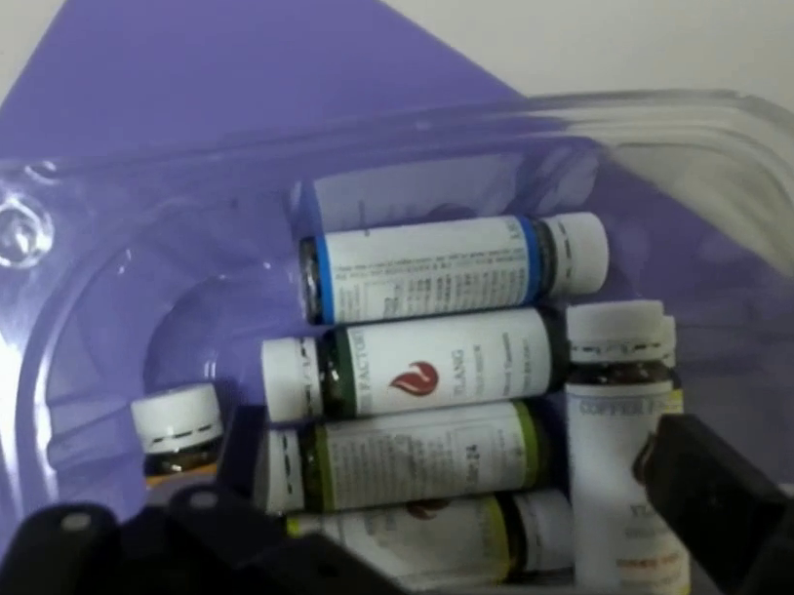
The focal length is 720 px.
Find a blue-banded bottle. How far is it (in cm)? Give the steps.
Pixel: (433, 271)
Opposite edges: (303, 282), (608, 250)
Size in pixels = sqrt((608 - 303)^2 + (282 - 250)^2) = 307 px
True size ≈ 8.0 cm
Depth = focal length * true size / size in pixels = 720 * 8.0 / 307 = 18.8 cm
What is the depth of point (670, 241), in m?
0.211
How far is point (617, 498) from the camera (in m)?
0.174
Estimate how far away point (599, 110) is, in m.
0.207
